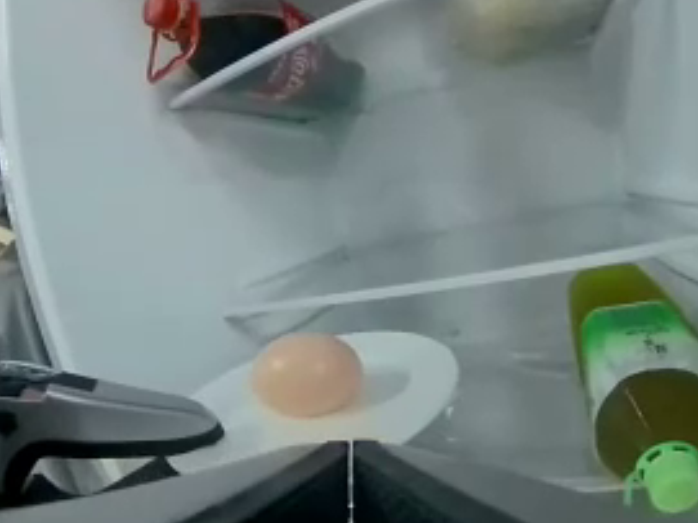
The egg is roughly five centimetres across.
